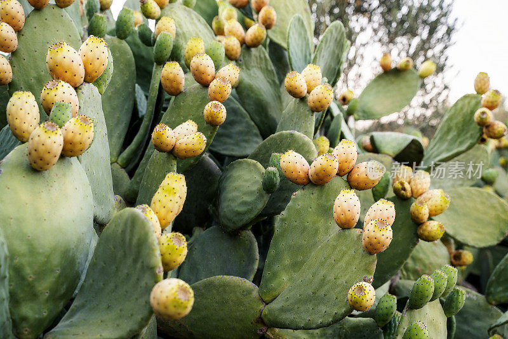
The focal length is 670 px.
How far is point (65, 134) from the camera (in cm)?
88.1
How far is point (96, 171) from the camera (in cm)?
105.9
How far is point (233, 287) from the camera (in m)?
1.092
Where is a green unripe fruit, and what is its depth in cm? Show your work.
Pixel: (421, 292)
Opposite edges: (413, 308), (429, 276)
Apparent size = sqrt((429 - 413)^2 + (308 - 276)^2) = 36 px
Physical size: about 5.7 cm
Depth = focal length * physical size / apparent size = 670 * 5.7 / 36 = 106.1 cm
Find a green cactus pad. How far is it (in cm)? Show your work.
Pixel: (97, 155)
Opposite edges: (88, 84), (105, 223)
Apparent size = sqrt((105 - 88)^2 + (223 - 84)^2) = 140 px
Physical size: about 22.2 cm
Depth = focal length * physical size / apparent size = 670 * 22.2 / 140 = 106.2 cm
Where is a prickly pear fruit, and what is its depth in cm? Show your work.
Pixel: (22, 115)
Opposite edges: (22, 91), (23, 141)
Apparent size = sqrt((23 - 22)^2 + (141 - 91)^2) = 50 px
Physical size: about 6.6 cm
Depth = focal length * physical size / apparent size = 670 * 6.6 / 50 = 88.4 cm
